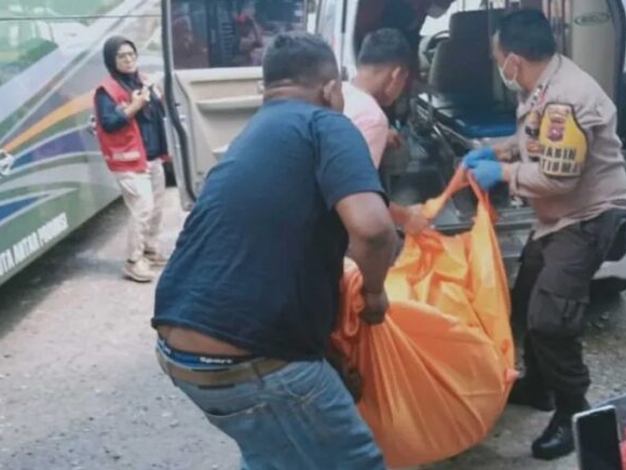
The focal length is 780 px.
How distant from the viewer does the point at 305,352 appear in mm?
1858

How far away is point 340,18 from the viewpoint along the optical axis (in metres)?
3.60

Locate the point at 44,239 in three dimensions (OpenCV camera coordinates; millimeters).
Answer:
(-1586, 22, 4766)

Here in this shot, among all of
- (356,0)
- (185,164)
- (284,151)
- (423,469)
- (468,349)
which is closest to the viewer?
(284,151)

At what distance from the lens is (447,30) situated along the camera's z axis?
5.53 meters

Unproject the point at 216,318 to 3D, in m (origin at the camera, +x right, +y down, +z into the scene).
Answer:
(-0.22, 0.19, 1.80)

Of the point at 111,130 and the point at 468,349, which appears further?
the point at 111,130

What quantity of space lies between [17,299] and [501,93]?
132 inches

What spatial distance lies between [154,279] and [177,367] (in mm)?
3439

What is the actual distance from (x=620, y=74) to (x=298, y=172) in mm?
2282

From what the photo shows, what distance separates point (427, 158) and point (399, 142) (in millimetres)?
842

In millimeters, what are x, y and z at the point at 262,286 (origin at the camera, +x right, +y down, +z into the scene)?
(-112, 116, 1775)

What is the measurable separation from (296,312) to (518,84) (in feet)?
4.81

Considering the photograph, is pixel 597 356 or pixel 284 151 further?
pixel 597 356

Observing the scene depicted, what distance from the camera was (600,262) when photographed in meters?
2.71

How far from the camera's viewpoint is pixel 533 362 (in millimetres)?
3085

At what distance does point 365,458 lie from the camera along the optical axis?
6.40ft

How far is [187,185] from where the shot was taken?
4.95 m

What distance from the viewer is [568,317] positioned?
2.65 m

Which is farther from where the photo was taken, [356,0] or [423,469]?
[356,0]

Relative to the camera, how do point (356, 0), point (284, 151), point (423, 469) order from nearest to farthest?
point (284, 151)
point (423, 469)
point (356, 0)

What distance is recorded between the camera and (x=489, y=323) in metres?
2.57

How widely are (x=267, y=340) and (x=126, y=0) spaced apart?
5.27 meters
